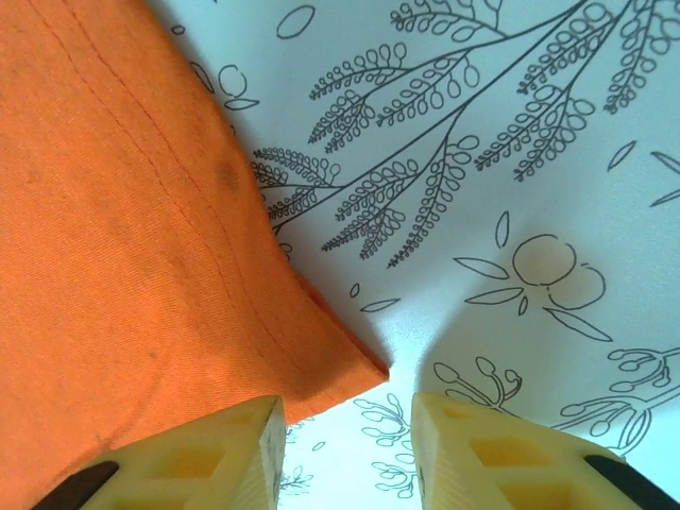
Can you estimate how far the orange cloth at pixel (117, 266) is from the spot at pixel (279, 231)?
4.8 centimeters.
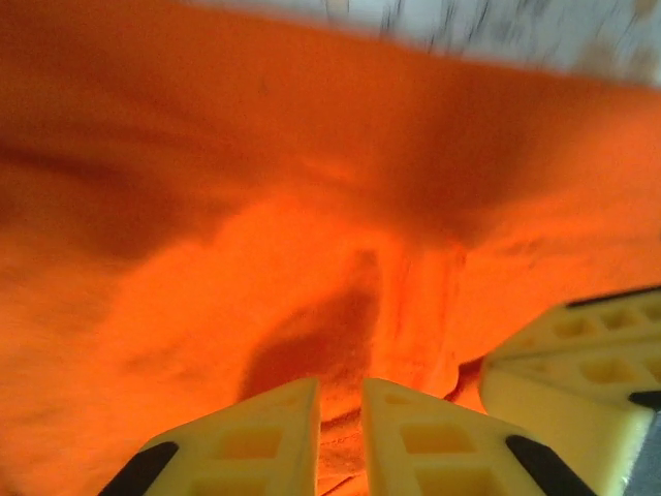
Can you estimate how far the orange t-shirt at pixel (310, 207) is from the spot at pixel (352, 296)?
4.2 centimeters.
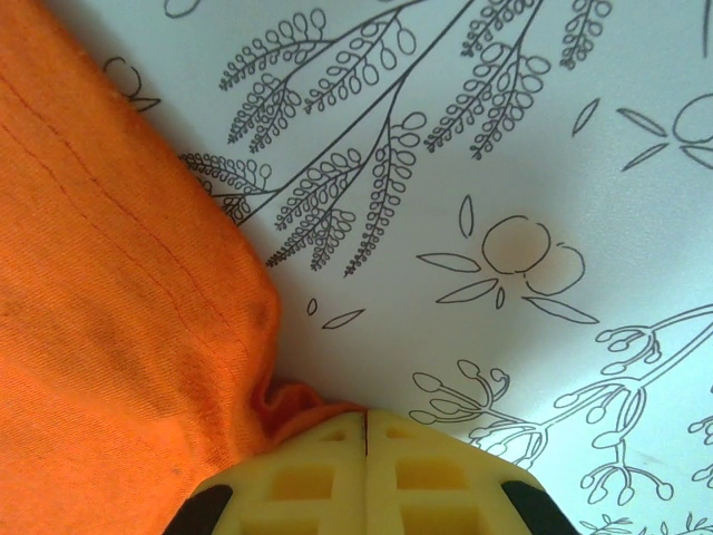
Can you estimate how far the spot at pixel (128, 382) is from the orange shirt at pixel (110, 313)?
1.6 centimeters.
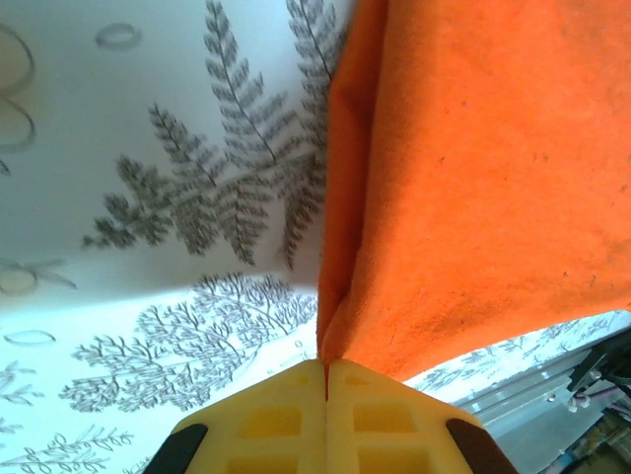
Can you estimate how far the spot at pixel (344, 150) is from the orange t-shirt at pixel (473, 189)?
5.1 centimeters.
